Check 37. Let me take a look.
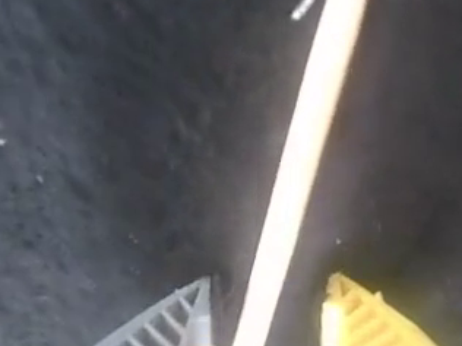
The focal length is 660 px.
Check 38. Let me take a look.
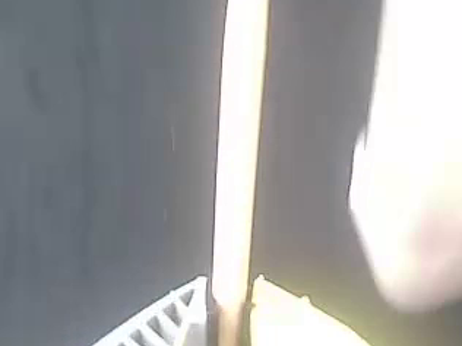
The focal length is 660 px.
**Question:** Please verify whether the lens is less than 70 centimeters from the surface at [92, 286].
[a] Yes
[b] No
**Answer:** [a]

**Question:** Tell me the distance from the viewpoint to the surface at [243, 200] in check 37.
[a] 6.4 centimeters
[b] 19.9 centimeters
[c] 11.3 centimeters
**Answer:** [c]

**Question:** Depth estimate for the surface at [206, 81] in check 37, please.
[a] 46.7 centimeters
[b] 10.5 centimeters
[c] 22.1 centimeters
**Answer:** [b]

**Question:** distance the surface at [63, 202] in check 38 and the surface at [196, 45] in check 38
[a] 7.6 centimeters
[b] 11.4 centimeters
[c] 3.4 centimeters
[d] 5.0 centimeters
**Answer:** [b]

